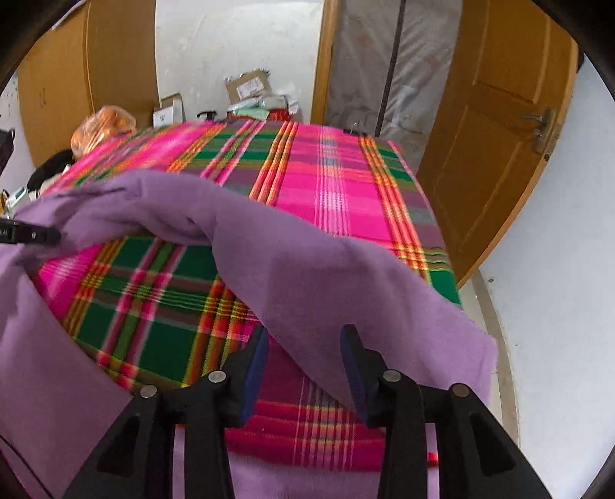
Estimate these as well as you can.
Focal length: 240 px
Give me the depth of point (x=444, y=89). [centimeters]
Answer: 101.7
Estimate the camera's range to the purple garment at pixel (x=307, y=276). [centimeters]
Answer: 15.2
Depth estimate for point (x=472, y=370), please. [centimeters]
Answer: 12.3
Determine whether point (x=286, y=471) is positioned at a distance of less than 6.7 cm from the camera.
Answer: no
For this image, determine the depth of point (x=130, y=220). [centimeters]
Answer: 18.1
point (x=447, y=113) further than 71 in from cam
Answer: no
